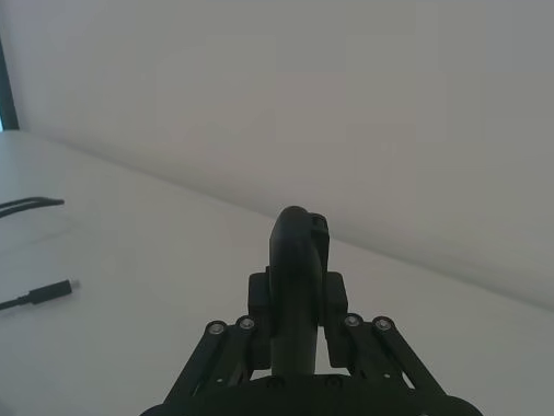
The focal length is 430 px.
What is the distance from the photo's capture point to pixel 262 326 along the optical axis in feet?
0.50

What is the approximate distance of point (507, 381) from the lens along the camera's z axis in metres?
0.28

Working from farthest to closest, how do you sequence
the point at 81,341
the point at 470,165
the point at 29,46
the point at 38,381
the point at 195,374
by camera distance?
the point at 29,46 > the point at 470,165 > the point at 81,341 > the point at 38,381 > the point at 195,374

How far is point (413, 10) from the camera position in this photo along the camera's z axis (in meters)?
0.34

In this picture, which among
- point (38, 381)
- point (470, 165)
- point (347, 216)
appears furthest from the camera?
point (347, 216)

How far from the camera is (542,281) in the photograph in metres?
0.38

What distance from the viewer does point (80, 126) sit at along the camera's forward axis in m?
0.62

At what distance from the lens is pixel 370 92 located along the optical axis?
387mm

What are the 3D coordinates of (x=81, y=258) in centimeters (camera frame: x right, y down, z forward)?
(-17.1, 4.4, 37.6)

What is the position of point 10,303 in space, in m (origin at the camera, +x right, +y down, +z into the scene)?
(-0.194, 0.070, 0.313)

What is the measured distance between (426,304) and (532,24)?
0.737ft

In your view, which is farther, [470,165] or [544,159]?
[470,165]

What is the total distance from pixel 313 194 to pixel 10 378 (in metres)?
0.31

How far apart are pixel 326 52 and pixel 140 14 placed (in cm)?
23.3

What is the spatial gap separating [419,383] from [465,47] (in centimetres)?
29.7

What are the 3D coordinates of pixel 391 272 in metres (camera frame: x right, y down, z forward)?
(0.100, 0.056, 0.377)

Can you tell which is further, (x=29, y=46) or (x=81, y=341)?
(x=29, y=46)

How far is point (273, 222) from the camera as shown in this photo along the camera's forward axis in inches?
17.98

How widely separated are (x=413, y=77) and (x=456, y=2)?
64 mm

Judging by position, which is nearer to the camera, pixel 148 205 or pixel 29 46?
pixel 148 205

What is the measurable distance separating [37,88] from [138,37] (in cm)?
23.6

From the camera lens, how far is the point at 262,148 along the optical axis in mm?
473

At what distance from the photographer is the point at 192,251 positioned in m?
0.40
